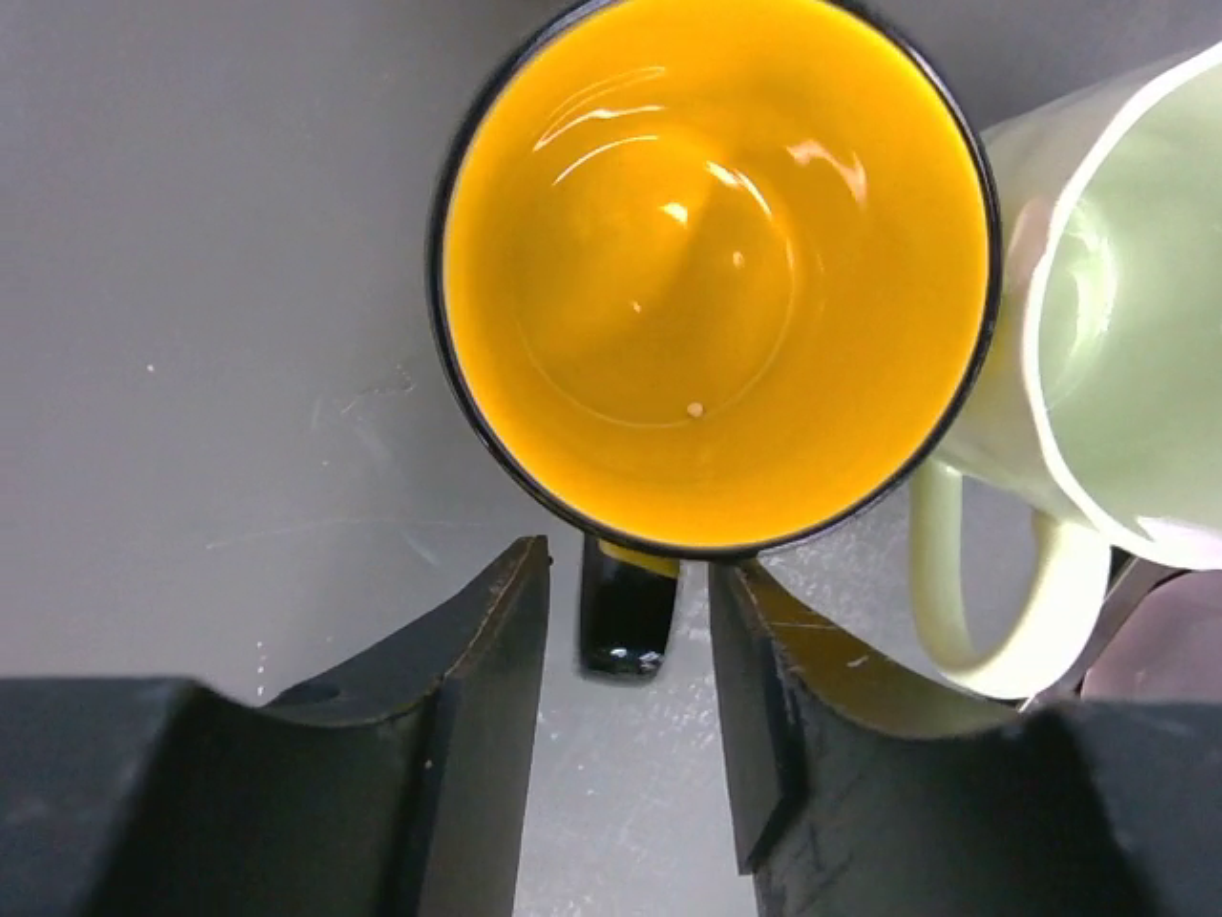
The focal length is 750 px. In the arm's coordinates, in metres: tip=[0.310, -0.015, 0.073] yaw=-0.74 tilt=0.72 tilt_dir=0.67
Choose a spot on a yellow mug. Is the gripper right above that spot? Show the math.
Yellow mug: pixel (715, 249)
Going straight down, the gripper lands at: (625, 555)
Gap right in the image ≈ 0.024 m
Gap up in the image ≈ 0.063 m
Image right, in the arm's axes = (cos(yaw), sin(yaw)) = (cos(-0.74), sin(-0.74)) = (0.738, -0.674)
Image up, in the arm's axes = (-sin(yaw), cos(yaw)) = (0.674, 0.738)
Move = gap right * image right + gap up * image up = 0.024 * (0.738, -0.674) + 0.063 * (0.674, 0.738) = (0.060, 0.030) m
Goal = tip + move = (0.310, -0.015) + (0.060, 0.030) = (0.370, 0.015) m
Distance to move = sqrt(0.060^2 + 0.030^2) = 0.067 m
Lined up (within 0.02 m)? 0.067 >= 0.02, so no
